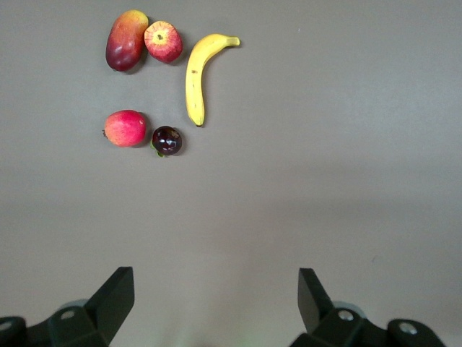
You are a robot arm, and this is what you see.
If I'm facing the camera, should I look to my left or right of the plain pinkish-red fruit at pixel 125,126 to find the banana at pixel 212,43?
left
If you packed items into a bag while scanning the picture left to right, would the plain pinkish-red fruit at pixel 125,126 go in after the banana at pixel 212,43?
no
